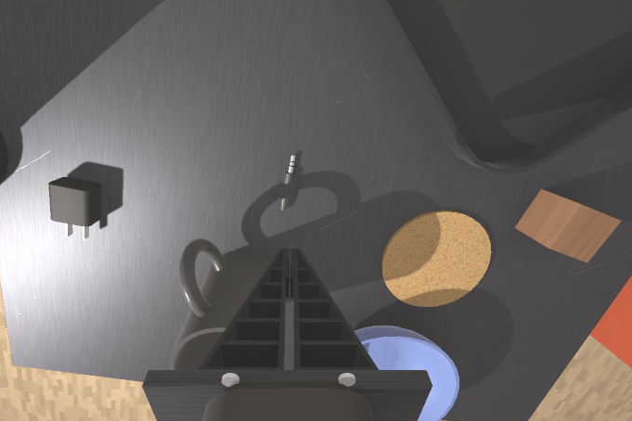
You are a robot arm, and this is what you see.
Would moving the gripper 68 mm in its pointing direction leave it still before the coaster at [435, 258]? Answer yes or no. Yes.
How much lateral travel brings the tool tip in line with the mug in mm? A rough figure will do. left: 48
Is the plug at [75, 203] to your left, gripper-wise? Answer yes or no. Yes.
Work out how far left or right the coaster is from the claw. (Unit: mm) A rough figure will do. right: 127
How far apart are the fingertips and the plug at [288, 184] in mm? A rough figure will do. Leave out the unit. 97
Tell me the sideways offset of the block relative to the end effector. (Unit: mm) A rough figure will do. right: 202
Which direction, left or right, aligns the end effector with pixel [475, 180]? right
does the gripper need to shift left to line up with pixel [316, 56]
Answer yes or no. No.
